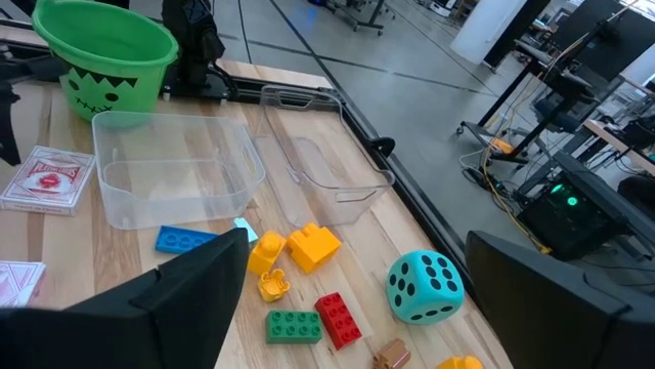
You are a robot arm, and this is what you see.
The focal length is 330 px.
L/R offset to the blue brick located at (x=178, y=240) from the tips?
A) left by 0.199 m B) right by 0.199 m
A)

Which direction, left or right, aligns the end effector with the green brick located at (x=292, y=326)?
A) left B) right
A)

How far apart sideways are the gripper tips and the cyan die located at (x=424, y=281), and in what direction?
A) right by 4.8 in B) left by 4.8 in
A)

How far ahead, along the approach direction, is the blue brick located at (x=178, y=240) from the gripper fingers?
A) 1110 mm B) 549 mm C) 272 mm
C)

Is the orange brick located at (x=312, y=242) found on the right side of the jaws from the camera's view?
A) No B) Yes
A)

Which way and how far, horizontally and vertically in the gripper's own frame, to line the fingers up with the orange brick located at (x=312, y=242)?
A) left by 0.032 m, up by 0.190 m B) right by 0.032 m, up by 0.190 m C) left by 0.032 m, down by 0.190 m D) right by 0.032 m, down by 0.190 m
C)

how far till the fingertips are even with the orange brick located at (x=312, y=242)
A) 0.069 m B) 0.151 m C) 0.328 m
C)

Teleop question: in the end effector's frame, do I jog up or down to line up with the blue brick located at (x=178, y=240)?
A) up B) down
B)

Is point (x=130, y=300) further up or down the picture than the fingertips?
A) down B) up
A)

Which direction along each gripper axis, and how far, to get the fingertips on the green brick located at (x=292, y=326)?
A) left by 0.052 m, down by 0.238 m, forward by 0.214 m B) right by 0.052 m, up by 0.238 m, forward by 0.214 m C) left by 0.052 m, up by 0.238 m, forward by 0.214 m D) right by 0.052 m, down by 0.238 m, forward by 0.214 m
A)

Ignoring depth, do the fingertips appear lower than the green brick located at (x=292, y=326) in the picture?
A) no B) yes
A)

